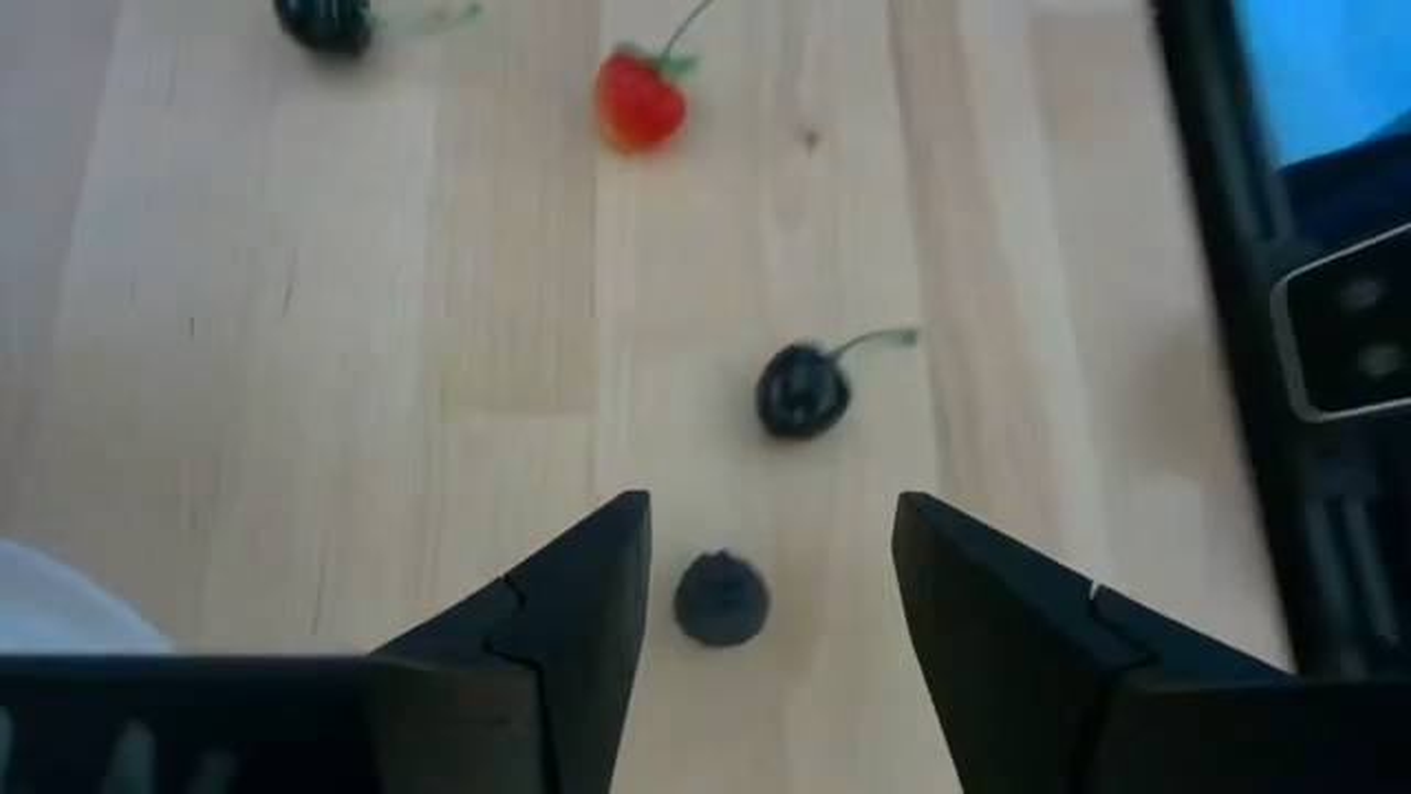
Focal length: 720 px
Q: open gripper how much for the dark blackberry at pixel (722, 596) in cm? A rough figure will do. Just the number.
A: 2
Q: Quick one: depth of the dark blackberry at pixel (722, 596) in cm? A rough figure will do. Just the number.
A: 17
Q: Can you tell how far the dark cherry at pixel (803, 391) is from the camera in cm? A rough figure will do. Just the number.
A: 18
